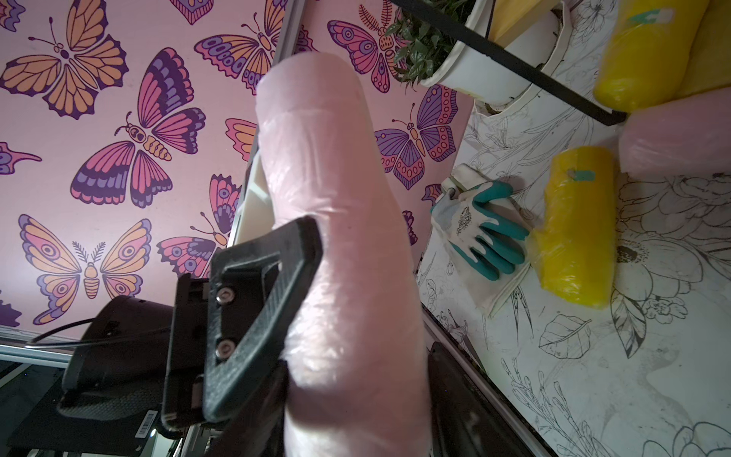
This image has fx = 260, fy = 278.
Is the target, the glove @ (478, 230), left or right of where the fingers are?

right

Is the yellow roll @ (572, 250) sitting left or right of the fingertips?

right

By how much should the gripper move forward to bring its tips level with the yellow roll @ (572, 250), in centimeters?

13.6 cm

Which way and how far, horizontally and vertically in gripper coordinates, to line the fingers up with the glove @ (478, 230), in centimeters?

17.1 cm to the right; 8.7 cm down

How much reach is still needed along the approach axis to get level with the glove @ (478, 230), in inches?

10.6 in

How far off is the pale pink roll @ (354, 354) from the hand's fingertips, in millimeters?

30 mm

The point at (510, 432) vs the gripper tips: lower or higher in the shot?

lower

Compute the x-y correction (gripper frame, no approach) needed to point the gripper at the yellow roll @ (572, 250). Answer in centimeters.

19.0 cm to the right; 3.5 cm down

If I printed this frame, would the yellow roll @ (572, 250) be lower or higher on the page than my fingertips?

higher

